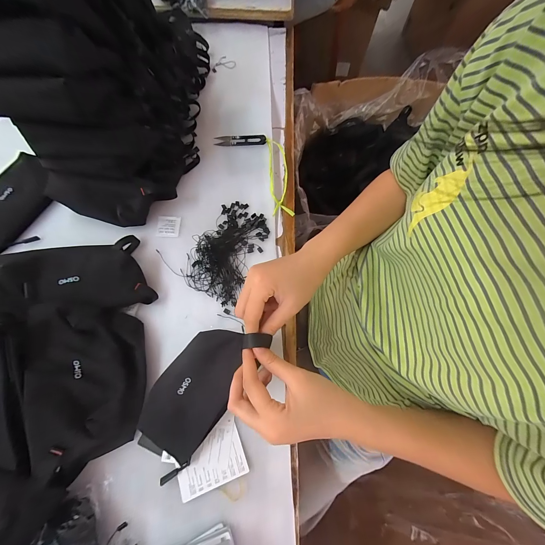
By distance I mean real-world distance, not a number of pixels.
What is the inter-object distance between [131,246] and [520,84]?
48.5cm

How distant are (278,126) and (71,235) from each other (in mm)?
456

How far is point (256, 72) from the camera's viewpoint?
0.58m

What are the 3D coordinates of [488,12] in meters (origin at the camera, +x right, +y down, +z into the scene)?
(1.092, -1.312, 1.246)

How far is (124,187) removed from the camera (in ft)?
1.32

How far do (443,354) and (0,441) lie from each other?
1.737ft

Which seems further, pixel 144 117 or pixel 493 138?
pixel 144 117

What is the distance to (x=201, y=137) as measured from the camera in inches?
19.91

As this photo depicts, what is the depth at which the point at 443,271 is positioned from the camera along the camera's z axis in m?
0.23

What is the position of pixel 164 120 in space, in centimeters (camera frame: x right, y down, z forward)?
(-17.7, -25.0, 40.5)

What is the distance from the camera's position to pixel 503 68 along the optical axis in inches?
6.94

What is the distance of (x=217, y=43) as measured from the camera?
23.75 inches

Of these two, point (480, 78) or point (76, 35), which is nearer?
point (480, 78)

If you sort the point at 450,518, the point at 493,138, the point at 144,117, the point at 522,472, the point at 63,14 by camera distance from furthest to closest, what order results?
the point at 450,518, the point at 144,117, the point at 63,14, the point at 522,472, the point at 493,138

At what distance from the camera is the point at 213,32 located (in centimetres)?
61.0

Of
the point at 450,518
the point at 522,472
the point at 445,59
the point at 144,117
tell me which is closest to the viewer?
the point at 522,472

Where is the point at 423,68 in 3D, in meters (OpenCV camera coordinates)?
(0.492, -0.665, 0.804)

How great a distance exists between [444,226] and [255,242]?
280 mm

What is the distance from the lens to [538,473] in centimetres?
19.6

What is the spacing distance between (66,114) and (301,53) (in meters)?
1.53

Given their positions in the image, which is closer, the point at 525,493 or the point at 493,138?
the point at 493,138

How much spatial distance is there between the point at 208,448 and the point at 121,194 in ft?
1.33

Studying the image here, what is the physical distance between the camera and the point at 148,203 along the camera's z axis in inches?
16.11
